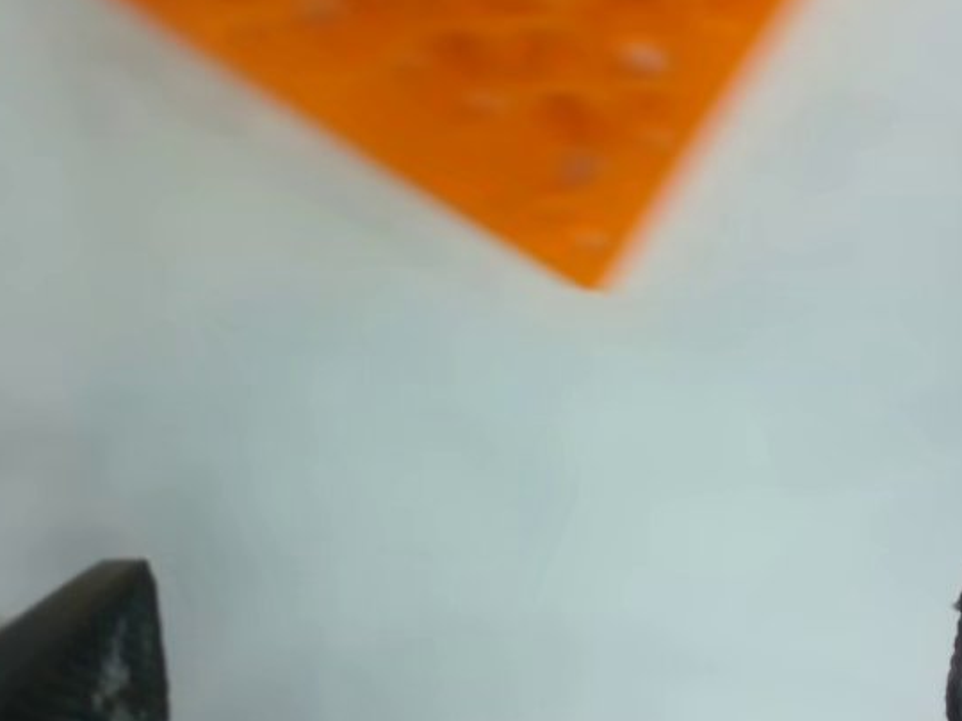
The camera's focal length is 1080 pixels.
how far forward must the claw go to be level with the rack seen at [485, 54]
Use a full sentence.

Along the tool axis, the rack seen at [485, 54] sits beyond the tool tip by 23 centimeters.

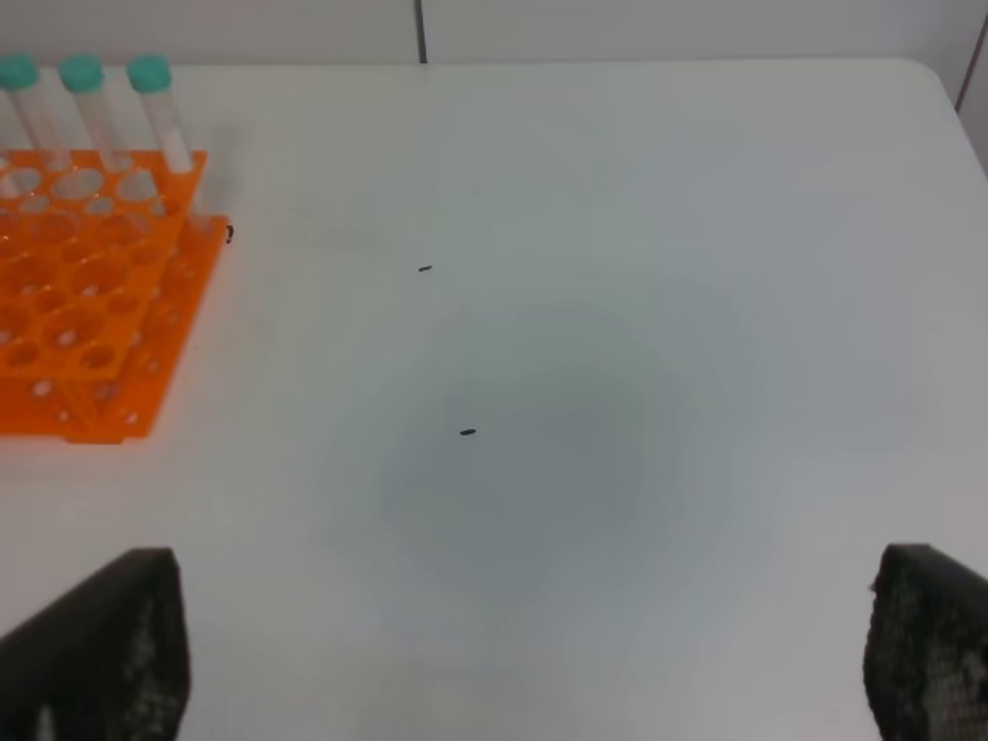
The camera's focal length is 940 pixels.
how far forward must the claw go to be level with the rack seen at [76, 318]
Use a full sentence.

Along the tool axis, the rack seen at [76, 318] sits beyond the tool tip by 35 centimeters.

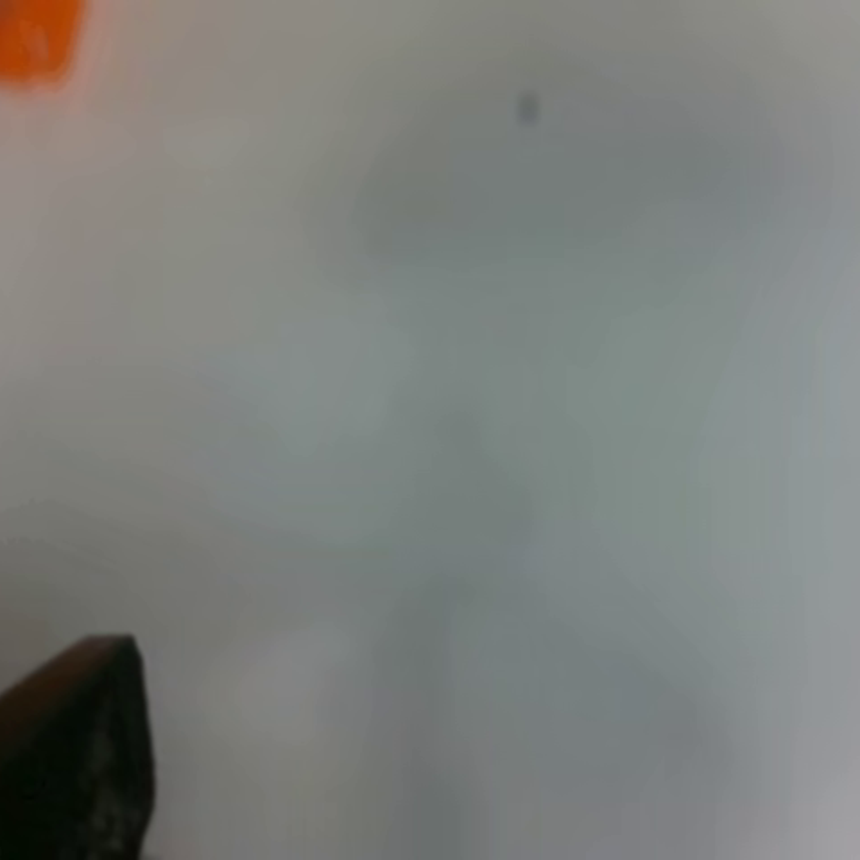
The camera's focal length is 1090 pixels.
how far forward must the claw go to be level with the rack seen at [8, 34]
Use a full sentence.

Along the tool axis, the rack seen at [8, 34] sits beyond the tool tip by 30 centimeters.

